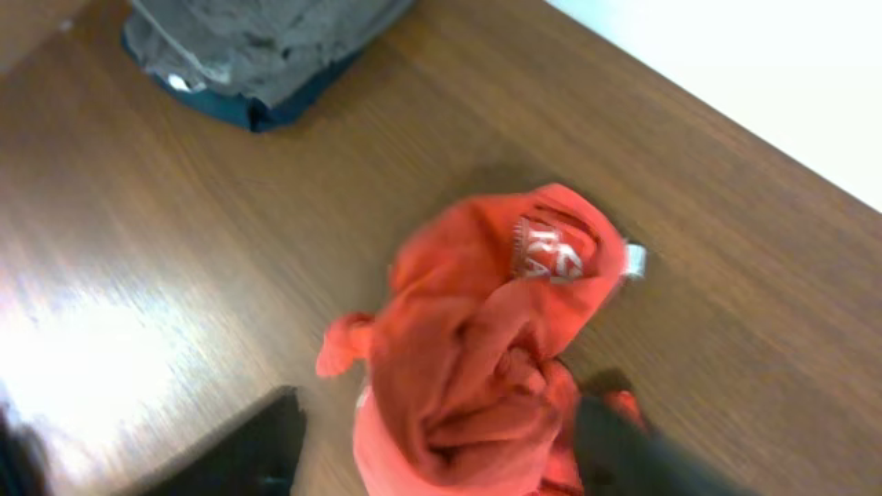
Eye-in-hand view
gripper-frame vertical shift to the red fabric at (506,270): 4 in down
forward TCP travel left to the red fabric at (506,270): 10 in
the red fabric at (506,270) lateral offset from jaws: 2 in to the right
